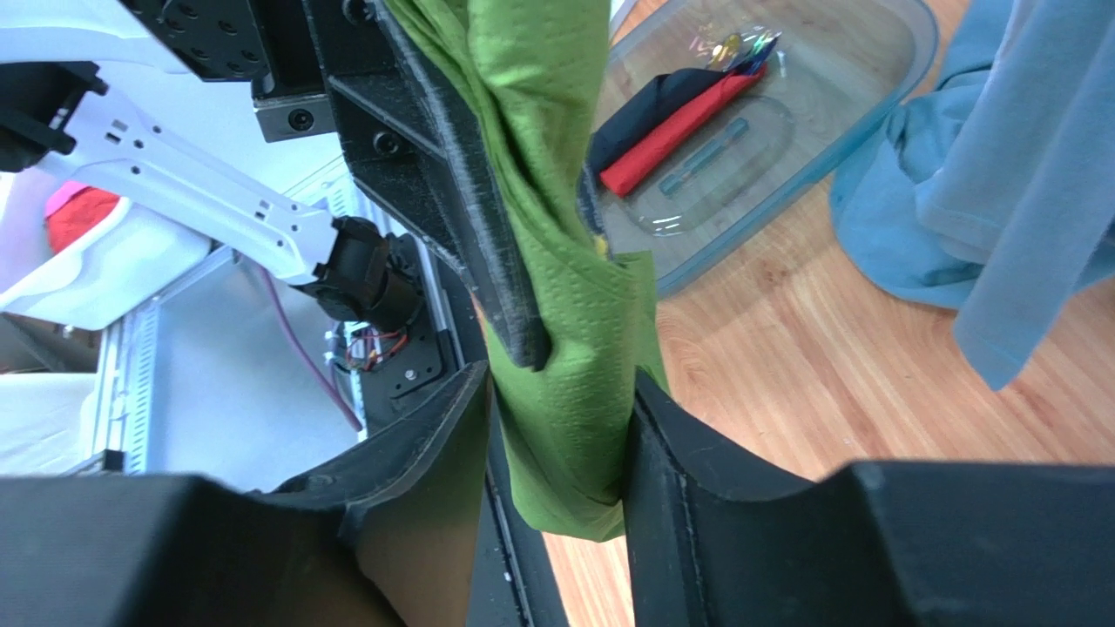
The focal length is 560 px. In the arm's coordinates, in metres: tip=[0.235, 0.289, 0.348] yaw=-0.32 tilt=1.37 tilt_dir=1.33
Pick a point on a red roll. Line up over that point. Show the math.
Red roll: pixel (640, 159)
Going straight down, the gripper lands at: (724, 521)
Error right in the picture ≈ -0.028 m
Error up in the picture ≈ 0.334 m
Picture right, in the arm's axes = (cos(yaw), sin(yaw)) = (cos(-0.32), sin(-0.32)) = (0.949, -0.315)
Picture up, in the arm's axes = (-sin(yaw), cos(yaw)) = (0.315, 0.949)
Move = error right × picture right + error up × picture up = -0.028 × (0.949, -0.315) + 0.334 × (0.315, 0.949) = (0.079, 0.326) m
Target = tip + move = (0.235, 0.289) + (0.079, 0.326) = (0.314, 0.615) m
Distance to move = √(0.079² + 0.326²) = 0.335 m
Lined up before moving (within 0.02 m)? 0.335 ≥ 0.02, so no
